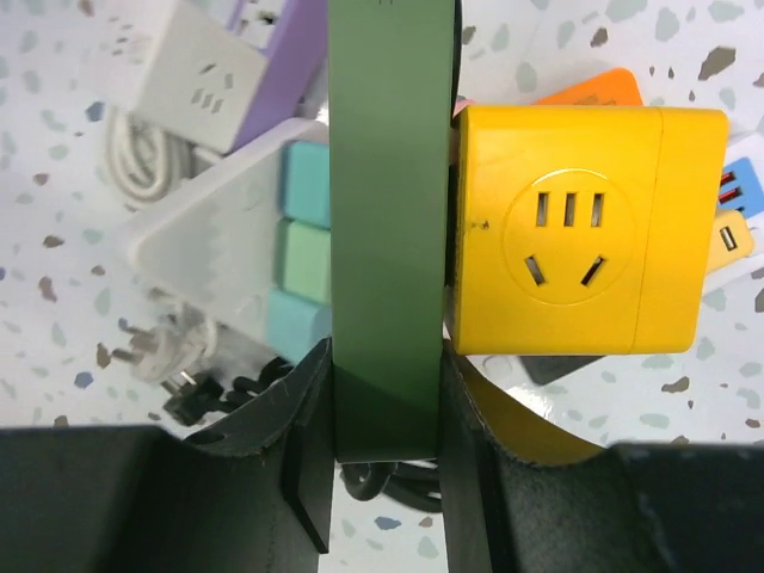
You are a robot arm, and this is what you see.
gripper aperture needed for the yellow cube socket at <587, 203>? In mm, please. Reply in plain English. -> I'd say 62 millimeters.
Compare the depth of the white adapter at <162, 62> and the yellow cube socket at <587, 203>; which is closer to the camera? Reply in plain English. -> The yellow cube socket is closer to the camera.
